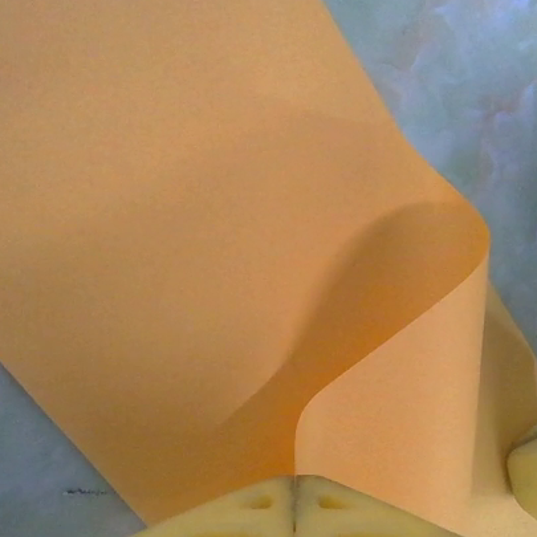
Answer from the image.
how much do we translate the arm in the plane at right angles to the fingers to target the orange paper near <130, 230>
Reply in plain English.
Adjust 3.1 cm left and 3.8 cm up.
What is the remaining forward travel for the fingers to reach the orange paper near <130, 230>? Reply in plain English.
About 2.1 cm, forward only.
